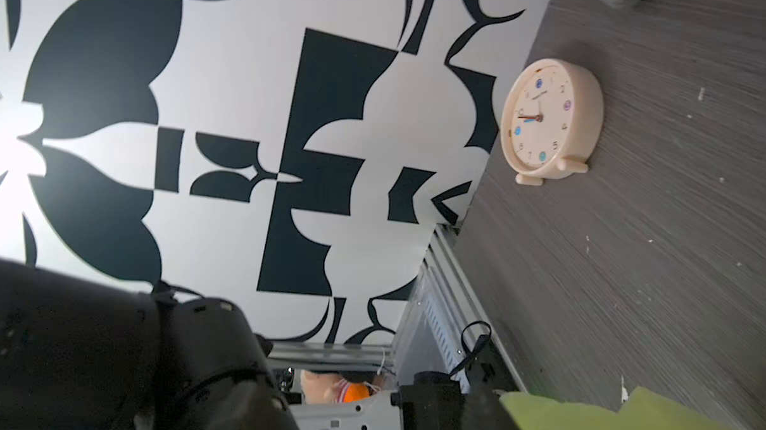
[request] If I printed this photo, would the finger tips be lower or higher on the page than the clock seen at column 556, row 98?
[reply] lower
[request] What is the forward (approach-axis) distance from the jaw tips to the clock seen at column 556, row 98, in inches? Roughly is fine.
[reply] 15
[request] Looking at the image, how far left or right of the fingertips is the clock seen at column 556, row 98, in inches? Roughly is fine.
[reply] right by 7
